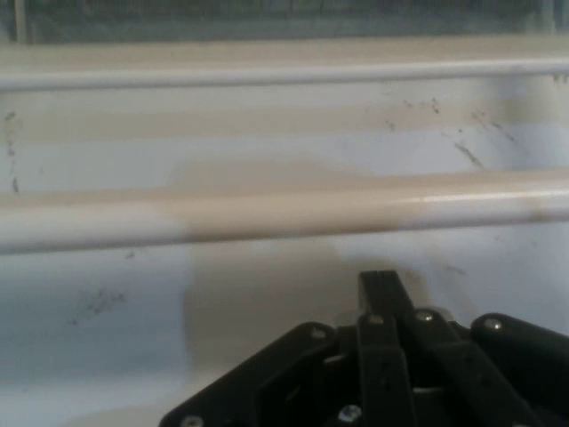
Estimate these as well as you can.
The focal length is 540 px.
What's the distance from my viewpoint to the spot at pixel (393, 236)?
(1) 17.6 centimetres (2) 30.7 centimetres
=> 2
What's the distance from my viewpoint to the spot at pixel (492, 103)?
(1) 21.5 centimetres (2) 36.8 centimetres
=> 2
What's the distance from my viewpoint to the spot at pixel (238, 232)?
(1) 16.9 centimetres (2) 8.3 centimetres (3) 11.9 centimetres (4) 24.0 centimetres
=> 1
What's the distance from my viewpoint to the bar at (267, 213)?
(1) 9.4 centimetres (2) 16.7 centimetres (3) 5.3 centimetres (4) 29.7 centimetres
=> 2
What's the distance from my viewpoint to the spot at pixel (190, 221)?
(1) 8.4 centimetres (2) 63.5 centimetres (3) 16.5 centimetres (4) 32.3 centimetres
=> 3
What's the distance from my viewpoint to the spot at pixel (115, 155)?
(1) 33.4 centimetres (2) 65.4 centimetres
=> 1
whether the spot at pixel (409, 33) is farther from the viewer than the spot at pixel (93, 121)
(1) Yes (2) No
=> 1
